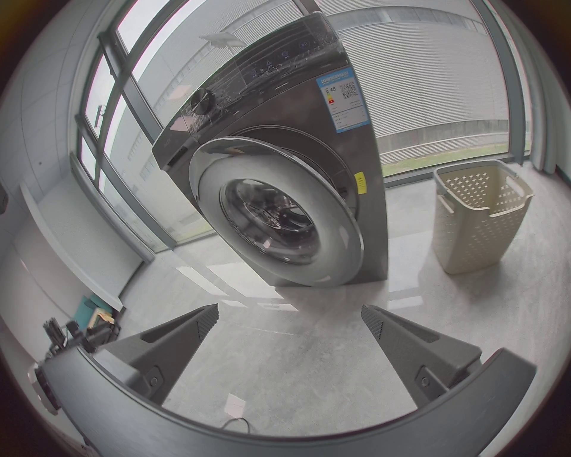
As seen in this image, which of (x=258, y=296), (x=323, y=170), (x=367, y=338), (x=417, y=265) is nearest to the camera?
(x=323, y=170)

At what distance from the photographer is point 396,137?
77.9cm

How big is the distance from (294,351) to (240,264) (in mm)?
754

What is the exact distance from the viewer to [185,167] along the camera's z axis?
394 millimetres

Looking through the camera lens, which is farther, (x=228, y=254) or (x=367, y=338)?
(x=228, y=254)

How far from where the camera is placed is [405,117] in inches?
26.62

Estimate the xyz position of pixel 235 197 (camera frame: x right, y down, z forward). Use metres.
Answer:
(-0.157, -0.093, 0.462)

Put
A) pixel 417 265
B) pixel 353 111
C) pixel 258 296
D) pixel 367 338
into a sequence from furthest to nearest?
pixel 258 296
pixel 417 265
pixel 367 338
pixel 353 111

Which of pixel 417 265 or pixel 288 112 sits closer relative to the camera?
pixel 288 112

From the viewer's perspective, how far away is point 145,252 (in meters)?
2.389

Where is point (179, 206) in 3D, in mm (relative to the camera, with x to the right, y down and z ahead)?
(-1299, -263, 1649)

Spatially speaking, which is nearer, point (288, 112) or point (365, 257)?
point (288, 112)

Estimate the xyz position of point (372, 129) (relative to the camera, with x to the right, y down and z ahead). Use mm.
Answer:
(164, -188, 241)

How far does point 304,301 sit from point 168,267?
2111 millimetres

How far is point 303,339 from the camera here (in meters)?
0.548

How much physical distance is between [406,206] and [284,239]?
2.593 feet

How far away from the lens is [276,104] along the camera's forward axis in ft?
0.812

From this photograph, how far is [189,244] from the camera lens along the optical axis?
6.723 feet

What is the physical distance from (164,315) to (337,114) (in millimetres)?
1818

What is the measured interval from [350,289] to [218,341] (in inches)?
29.75

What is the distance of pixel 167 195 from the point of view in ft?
5.131

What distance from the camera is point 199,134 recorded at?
309 millimetres

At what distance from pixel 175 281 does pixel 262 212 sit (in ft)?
5.316
